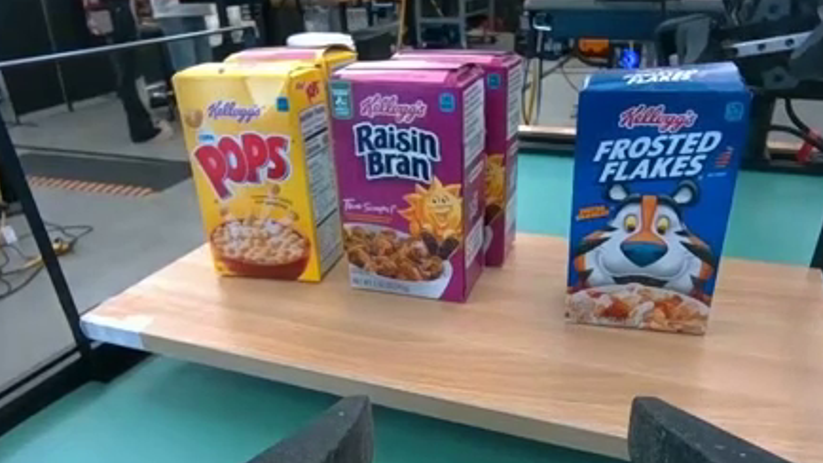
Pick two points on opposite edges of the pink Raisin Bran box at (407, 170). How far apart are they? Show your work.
True span: about 12.6 cm
Edges: (407, 63), (407, 295)
Span in pixels = 295 - 63 = 232 px
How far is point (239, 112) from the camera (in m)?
0.335
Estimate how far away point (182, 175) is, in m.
3.254
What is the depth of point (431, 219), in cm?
33.0
